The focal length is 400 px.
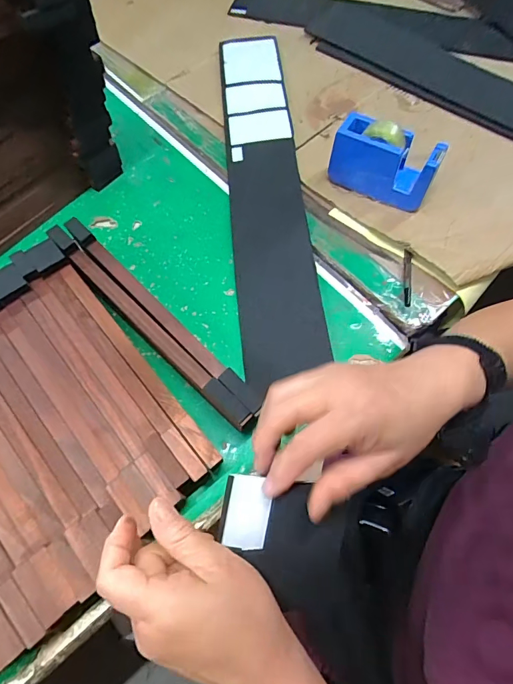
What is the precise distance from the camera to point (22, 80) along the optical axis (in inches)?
16.61

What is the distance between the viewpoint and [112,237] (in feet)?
1.767

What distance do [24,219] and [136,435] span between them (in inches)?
14.32

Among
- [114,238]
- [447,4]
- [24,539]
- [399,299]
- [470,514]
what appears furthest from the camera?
[447,4]

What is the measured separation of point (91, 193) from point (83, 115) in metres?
0.107

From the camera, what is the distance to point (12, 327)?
40.6cm

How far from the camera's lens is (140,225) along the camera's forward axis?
547 mm

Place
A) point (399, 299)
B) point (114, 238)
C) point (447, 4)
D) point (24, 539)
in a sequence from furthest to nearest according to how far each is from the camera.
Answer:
point (447, 4) → point (114, 238) → point (399, 299) → point (24, 539)

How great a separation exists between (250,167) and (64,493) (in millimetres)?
469

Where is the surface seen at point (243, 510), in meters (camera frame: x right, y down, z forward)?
(-0.009, 0.117, 0.279)

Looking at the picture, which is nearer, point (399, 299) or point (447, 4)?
point (399, 299)

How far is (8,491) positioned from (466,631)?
0.367 meters

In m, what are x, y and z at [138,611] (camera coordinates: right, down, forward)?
(-0.066, 0.151, 0.226)

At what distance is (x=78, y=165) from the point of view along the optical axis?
1.781ft

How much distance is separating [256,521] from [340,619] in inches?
6.43

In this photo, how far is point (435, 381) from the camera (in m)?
0.289

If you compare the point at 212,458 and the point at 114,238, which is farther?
the point at 114,238

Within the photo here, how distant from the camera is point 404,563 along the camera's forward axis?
0.362 meters

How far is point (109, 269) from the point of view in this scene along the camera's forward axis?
441 mm

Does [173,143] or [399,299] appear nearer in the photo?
[399,299]

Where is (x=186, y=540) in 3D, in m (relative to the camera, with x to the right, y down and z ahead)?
(-0.044, 0.125, 0.254)

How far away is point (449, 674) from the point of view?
0.250 m

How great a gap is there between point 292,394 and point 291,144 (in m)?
0.448
